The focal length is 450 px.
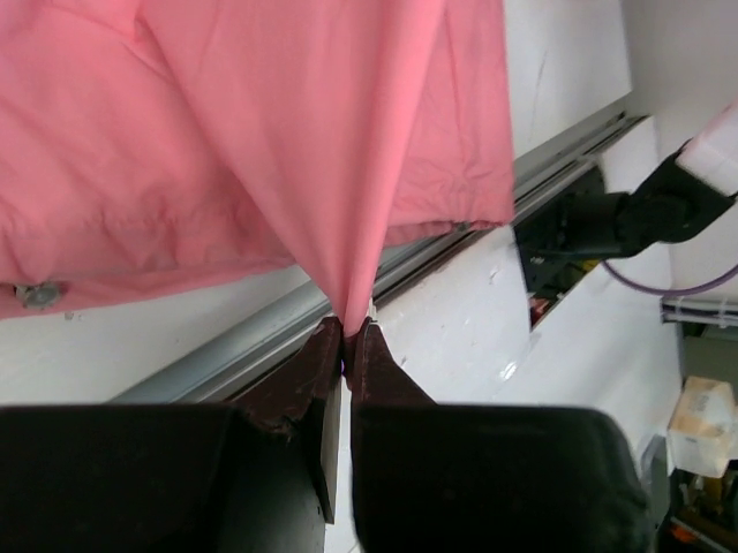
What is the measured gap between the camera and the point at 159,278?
22.1 centimetres

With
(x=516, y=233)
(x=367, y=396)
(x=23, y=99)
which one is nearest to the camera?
(x=367, y=396)

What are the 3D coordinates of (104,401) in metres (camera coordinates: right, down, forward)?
(-0.126, 0.058, 0.214)

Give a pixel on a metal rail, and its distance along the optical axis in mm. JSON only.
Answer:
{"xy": [265, 328], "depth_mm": 270}

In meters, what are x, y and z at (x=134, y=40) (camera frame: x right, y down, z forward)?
(-0.108, -0.110, 0.206)

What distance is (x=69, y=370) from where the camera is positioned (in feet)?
0.669

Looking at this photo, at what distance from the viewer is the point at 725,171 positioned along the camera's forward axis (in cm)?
34.4

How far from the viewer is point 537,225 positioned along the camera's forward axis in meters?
0.444

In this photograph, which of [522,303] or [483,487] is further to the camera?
[522,303]

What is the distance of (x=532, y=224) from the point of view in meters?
0.438

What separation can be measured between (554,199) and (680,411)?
1.828 feet

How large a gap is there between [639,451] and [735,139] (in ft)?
1.743

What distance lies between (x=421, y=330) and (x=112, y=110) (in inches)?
9.66

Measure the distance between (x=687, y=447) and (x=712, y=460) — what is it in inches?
1.39

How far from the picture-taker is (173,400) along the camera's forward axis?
0.238m

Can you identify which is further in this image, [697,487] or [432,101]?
[697,487]

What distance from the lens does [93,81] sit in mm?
196

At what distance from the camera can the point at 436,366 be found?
1.203 ft
